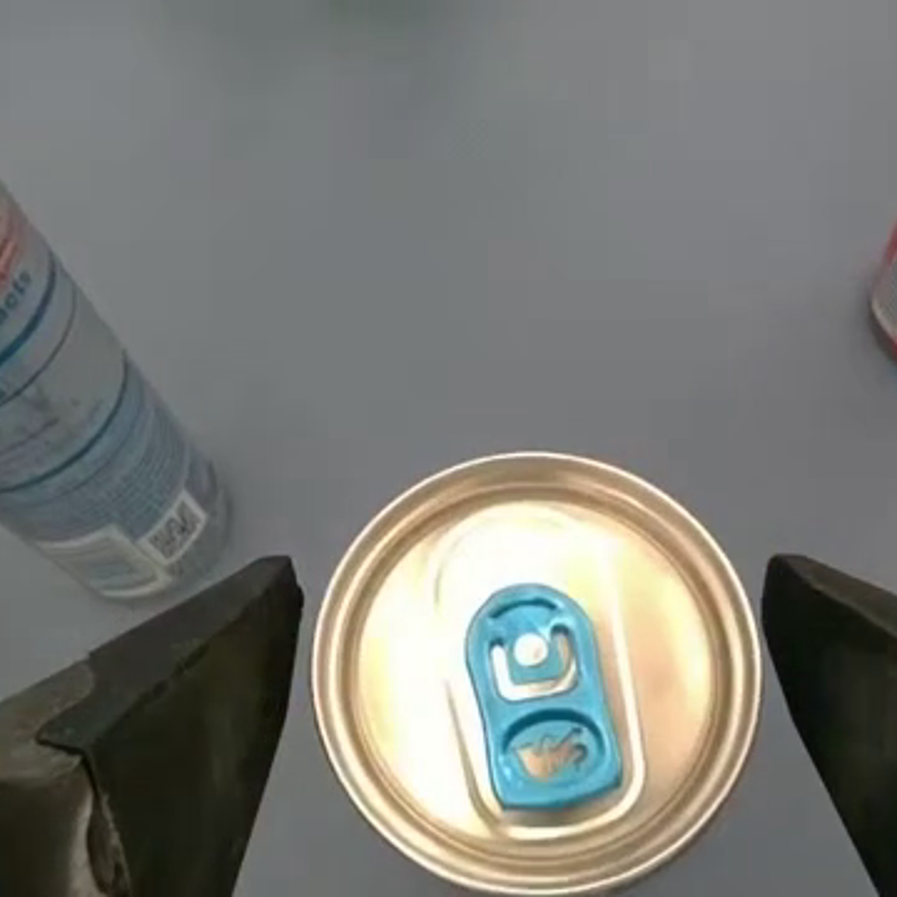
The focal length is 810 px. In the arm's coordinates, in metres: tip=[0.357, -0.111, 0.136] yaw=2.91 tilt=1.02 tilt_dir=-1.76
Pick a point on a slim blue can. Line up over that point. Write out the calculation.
Slim blue can: pixel (522, 673)
Where the gripper would land: (530, 597)
Offset right in the image ≈ -0.002 m
Offset up in the image ≈ -0.015 m
Image right, in the arm's axes = (cos(yaw), sin(yaw)) = (cos(2.91), sin(2.91)) = (-0.973, 0.230)
Image up, in the arm's axes = (-sin(yaw), cos(yaw)) = (-0.230, -0.973)
Move = offset right × image right + offset up × image up = -0.002 × (-0.973, 0.230) + (-0.015) × (-0.230, -0.973) = (0.005, 0.014) m
Goal = tip + move = (0.357, -0.111) + (0.005, 0.014) = (0.362, -0.097) m
Distance to move = √(0.005² + 0.014²) = 0.015 m
Lined up before moving (within 0.02 m)? 0.015 < 0.02, so yes
